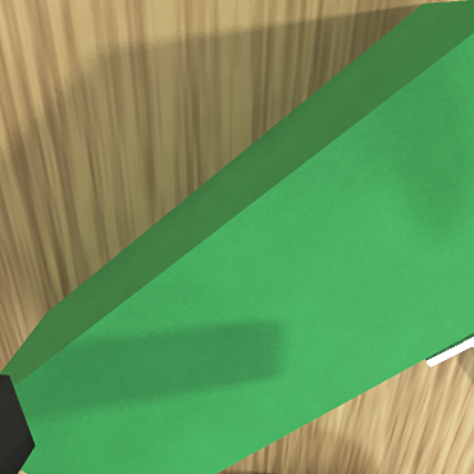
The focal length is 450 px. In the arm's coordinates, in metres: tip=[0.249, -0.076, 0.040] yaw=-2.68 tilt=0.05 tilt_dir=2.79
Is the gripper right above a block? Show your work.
Block: pixel (318, 263)
Going straight down, the gripper lands at: (283, 315)
Error right in the picture: about 0.008 m
Error up in the picture: about 0.013 m
Picture right, in the arm's axes = (cos(yaw), sin(yaw)) = (cos(-2.68), sin(-2.68)) = (-0.895, -0.445)
Picture up, in the arm's axes = (-sin(yaw), cos(yaw)) = (0.445, -0.895)
Move = error right * picture right + error up * picture up = 0.008 * (-0.895, -0.445) + 0.013 * (0.445, -0.895) = (-0.001, -0.015) m
Goal = tip + move = (0.249, -0.076) + (-0.001, -0.015) = (0.248, -0.091) m
Distance to move = sqrt((-0.001)^2 + (-0.015)^2) = 0.015 m
Lined up (within 0.02 m)? 0.015 < 0.02, so yes
